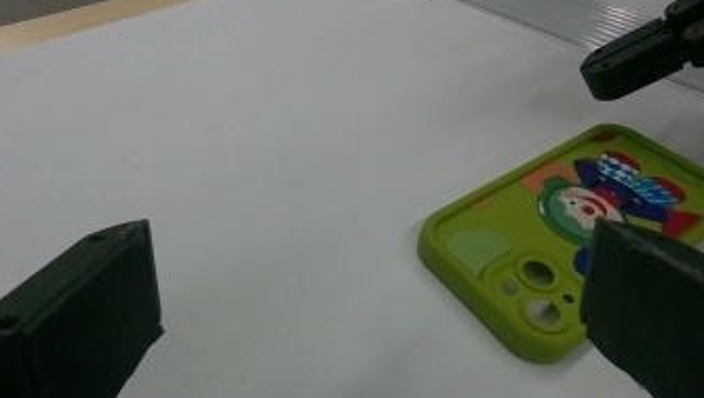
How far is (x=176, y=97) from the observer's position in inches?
10.89

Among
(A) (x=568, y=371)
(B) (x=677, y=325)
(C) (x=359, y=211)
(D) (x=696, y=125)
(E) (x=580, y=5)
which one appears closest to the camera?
(B) (x=677, y=325)

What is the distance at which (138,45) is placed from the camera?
0.32 metres

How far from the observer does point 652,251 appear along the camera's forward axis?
7.3 centimetres

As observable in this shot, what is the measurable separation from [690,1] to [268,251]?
238 millimetres

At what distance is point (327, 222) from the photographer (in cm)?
21.3

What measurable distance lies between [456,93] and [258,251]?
0.574ft

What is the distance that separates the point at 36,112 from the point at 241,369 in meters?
0.21

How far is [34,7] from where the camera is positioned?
6.020 ft

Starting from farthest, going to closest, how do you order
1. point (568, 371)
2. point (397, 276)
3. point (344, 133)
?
point (344, 133)
point (397, 276)
point (568, 371)

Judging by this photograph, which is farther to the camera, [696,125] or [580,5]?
[580,5]

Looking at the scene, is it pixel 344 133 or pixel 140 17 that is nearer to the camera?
pixel 344 133

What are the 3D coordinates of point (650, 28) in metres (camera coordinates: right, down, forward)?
(0.158, -0.090, 0.248)

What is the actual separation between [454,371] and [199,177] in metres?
0.15

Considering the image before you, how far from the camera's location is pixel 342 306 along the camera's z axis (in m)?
0.18

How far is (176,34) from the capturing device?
0.34 meters

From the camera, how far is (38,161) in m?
0.23

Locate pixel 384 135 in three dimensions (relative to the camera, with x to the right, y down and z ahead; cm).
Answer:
(1.8, -3.6, 26.2)

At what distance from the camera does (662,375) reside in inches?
2.88

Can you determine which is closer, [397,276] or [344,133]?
[397,276]

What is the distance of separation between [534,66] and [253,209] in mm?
236

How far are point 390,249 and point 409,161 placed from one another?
0.208ft

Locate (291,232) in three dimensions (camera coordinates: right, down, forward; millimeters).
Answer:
(-27, 15, 206)
